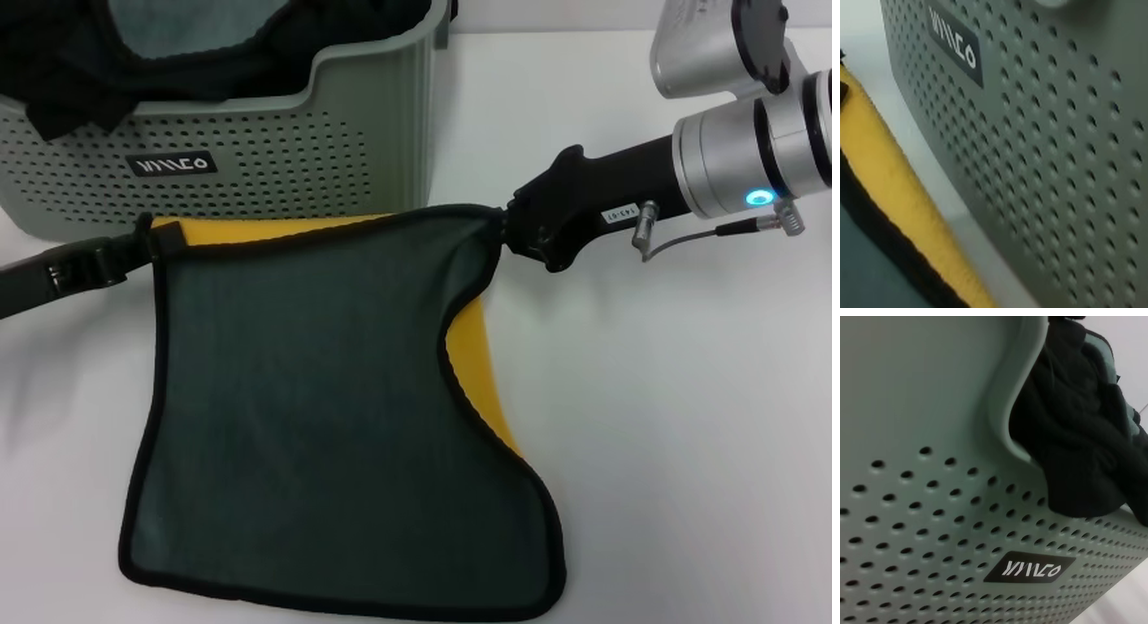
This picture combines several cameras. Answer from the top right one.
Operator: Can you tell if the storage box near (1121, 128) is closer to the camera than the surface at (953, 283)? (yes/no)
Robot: yes
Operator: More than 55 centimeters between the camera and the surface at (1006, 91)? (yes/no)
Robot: no
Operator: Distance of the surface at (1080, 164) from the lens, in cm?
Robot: 27.5
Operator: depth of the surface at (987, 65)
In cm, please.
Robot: 31.5
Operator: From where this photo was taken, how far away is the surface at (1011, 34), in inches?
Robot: 11.2
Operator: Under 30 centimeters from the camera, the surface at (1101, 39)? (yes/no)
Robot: yes
